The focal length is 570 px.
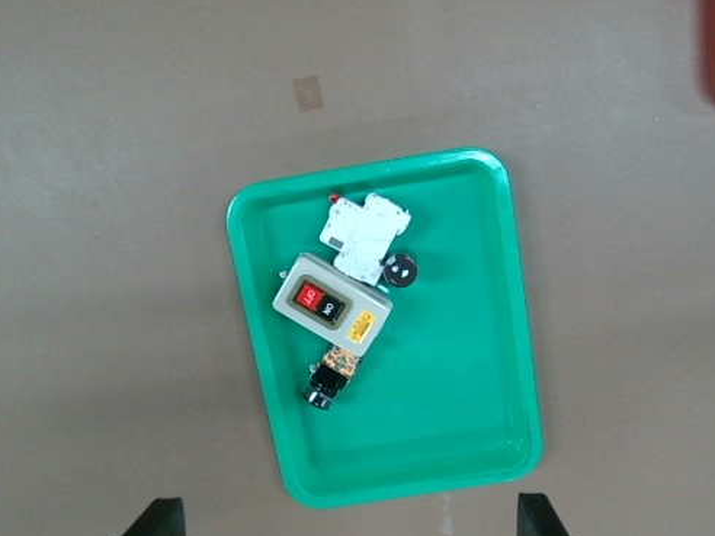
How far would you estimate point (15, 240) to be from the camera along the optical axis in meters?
0.570

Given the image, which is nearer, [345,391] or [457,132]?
[457,132]

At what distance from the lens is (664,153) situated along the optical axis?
1.708 feet

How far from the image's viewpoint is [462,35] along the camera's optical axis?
516 millimetres

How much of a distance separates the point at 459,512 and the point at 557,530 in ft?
1.678

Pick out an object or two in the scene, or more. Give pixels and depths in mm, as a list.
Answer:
- green tray (494, 405): 565 mm

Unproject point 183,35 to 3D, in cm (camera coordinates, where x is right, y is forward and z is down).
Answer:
(-15.8, 53.1, -21.2)

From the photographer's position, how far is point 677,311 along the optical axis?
542 millimetres

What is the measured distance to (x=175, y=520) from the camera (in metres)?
0.145

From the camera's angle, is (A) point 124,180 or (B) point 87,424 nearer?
(A) point 124,180

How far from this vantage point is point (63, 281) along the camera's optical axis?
0.574m

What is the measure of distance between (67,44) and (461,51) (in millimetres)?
361

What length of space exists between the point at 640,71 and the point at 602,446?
14.68 inches

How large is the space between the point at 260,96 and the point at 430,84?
158 mm

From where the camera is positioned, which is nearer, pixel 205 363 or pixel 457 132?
pixel 457 132

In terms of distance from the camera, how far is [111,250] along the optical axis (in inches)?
22.29

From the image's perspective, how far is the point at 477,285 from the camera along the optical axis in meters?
0.547

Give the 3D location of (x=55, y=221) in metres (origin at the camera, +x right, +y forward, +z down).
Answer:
(-0.292, 0.565, -0.045)
